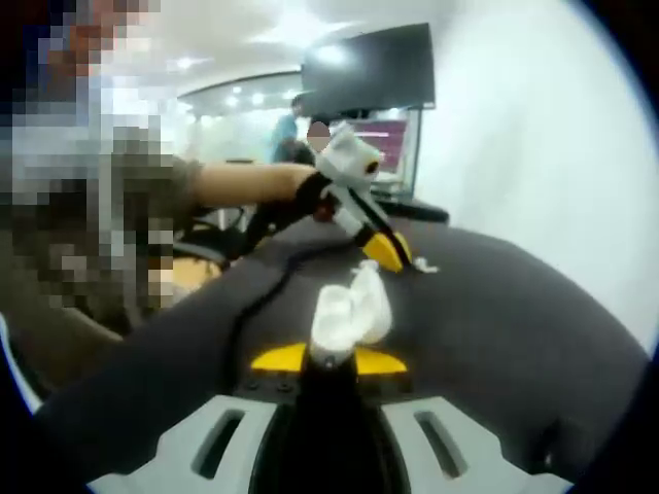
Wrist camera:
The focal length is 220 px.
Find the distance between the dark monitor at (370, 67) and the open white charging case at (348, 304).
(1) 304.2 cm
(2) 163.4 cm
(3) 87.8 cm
3
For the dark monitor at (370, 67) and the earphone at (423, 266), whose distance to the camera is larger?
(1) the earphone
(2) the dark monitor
2
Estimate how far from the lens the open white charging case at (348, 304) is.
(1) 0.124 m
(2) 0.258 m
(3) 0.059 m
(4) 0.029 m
1
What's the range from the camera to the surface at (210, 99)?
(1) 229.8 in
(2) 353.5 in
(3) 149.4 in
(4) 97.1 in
4
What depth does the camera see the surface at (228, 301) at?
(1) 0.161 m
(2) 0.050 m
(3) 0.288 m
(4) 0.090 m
1
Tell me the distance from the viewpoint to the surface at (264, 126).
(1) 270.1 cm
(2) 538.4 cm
1
